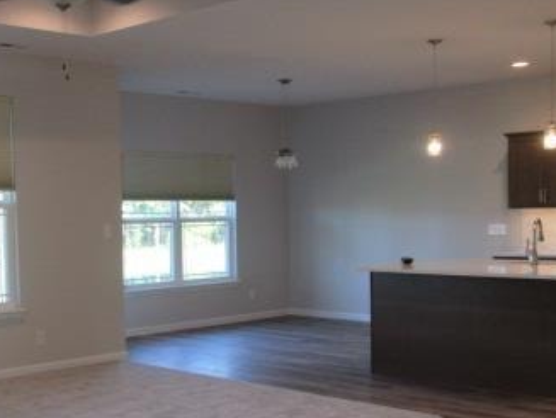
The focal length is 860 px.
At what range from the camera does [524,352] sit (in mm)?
6239

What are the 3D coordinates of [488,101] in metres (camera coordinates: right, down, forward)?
(2.21, -1.12, 9.33)

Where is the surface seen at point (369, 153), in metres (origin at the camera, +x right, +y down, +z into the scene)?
(1.08, -0.64, 10.32)

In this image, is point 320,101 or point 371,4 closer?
point 371,4

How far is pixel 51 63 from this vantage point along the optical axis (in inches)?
288

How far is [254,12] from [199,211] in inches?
181

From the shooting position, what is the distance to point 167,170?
970 cm

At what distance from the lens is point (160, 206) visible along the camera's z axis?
9.71 m

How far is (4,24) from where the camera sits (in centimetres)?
606

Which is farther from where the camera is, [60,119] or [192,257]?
[192,257]

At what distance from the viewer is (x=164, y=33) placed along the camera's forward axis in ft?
21.1

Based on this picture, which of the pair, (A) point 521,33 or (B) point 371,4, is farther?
(A) point 521,33

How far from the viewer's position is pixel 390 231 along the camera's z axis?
10.2 metres

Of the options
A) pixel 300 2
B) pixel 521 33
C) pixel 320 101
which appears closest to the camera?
pixel 300 2

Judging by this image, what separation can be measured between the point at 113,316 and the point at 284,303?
3.80m

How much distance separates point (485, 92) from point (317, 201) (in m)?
2.54

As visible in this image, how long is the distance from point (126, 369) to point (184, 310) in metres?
2.68

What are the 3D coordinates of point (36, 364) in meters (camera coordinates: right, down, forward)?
(-2.07, 1.33, 7.15)

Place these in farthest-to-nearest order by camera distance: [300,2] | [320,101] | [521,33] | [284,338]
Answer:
[320,101]
[284,338]
[521,33]
[300,2]

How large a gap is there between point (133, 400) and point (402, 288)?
2369 millimetres

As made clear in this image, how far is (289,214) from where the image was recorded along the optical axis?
36.7 feet

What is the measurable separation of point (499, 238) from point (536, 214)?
0.45m

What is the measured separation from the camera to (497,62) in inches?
318
